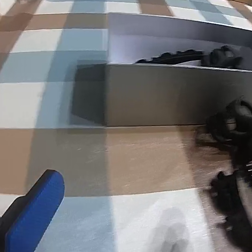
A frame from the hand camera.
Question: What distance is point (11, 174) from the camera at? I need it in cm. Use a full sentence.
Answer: Measured from the camera, point (11, 174) is 16.0 cm away.

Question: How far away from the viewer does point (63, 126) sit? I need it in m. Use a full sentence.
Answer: Relative to the camera, point (63, 126) sits at a depth of 0.195 m.

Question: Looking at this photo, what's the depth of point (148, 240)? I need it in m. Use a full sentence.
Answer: In this image, the depth of point (148, 240) is roughly 0.138 m.

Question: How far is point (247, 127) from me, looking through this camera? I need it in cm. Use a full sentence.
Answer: Looking through the camera, point (247, 127) is about 16.1 cm away.

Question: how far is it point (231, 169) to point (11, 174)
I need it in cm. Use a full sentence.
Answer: The actual distance between point (231, 169) and point (11, 174) is close to 17.9 cm.

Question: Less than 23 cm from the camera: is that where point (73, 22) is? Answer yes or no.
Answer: no

